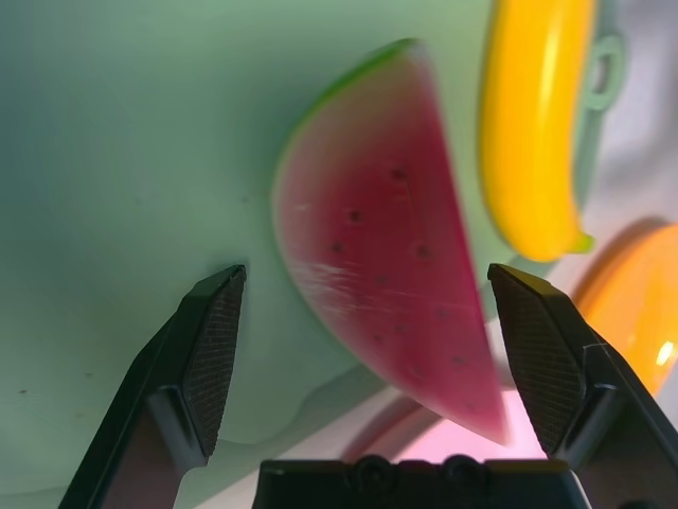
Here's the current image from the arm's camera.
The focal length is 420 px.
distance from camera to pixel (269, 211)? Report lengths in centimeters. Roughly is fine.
13
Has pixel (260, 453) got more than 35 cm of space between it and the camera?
no
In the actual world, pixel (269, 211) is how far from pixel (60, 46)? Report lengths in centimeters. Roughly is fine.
7
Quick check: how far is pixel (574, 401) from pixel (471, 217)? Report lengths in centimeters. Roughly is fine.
12
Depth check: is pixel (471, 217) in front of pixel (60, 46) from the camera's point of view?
no
